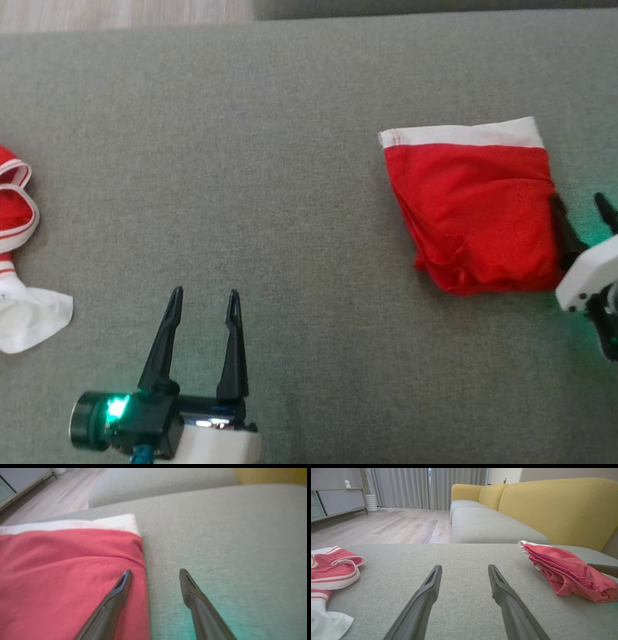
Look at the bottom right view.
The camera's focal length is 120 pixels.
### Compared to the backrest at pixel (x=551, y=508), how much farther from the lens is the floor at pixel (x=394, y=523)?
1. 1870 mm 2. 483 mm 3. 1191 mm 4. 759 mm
3

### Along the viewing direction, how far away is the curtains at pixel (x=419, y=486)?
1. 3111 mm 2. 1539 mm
1

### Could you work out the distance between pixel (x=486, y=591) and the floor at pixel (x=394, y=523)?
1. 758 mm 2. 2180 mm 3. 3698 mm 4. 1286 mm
2

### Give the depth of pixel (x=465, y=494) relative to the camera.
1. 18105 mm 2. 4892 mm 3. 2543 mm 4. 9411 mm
3

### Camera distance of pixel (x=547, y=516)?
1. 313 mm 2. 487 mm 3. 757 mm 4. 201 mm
3

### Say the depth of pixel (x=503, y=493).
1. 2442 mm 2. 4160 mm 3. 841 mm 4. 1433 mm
4

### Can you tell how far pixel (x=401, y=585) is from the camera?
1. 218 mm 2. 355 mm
1

